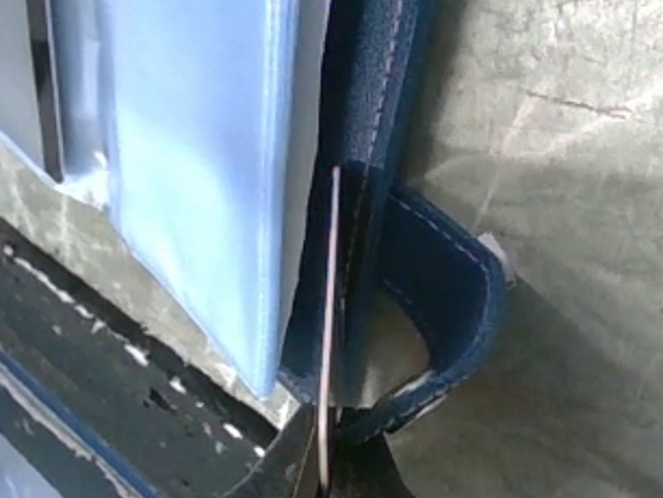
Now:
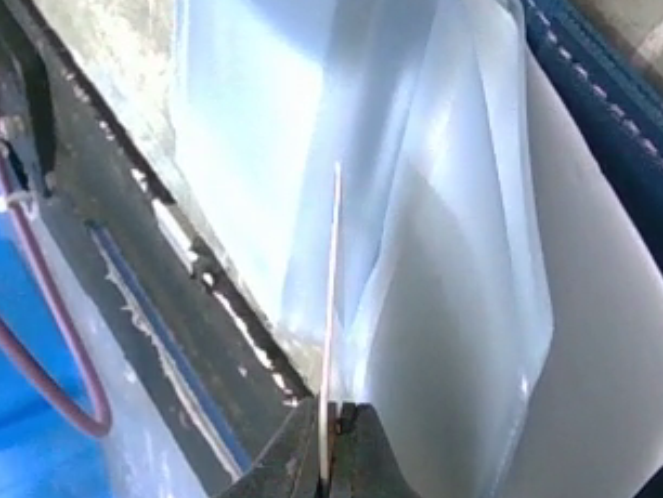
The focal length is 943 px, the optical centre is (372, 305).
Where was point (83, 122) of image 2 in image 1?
out of view
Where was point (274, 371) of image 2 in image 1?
[78, 305]
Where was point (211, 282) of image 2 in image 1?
[11, 253]
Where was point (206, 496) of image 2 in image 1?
out of view
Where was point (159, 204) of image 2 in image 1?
out of view
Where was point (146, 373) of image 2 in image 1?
out of view
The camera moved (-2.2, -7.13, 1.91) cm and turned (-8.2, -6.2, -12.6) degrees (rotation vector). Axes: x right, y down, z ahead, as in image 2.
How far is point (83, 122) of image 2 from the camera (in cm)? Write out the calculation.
Match in image 1: out of view, so can't triangulate
Depth ≈ 33.8 cm
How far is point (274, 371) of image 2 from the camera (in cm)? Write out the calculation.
Match in image 1: (78, 305)
Lens distortion: small
Without the rotation = (78, 305) rotated by (8.2, 6.2, 12.6) degrees = (204, 119)
Parallax in y = 119 - 371 = -252 px
Pixels from centre = 119 - 305 = -186 px
Depth = (focal length × move down - pixels from centre × move ahead) / parallax = (943 × (-7.13) - (-186) × 1.91) / (-252) = (-6723.59 - (-355.26)) / (-252) = -6368.33 / (-252) = 25.3 cm
